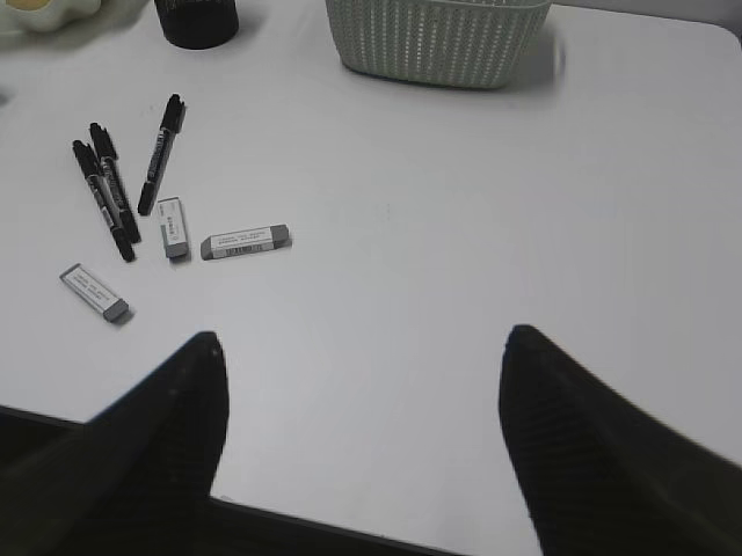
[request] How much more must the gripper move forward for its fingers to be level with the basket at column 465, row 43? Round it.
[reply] 42 centimeters
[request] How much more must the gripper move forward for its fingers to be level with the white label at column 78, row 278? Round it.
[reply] 25 centimeters
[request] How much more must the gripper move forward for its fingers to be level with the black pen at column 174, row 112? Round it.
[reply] 40 centimeters
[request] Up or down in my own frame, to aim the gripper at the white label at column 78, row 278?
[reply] down
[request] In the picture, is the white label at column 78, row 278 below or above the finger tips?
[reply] above
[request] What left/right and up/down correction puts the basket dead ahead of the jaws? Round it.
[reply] 9 centimeters right; 4 centimeters up
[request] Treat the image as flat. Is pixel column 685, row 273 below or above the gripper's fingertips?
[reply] above
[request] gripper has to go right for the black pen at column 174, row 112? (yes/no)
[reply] no
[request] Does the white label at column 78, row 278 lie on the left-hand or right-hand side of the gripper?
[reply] left
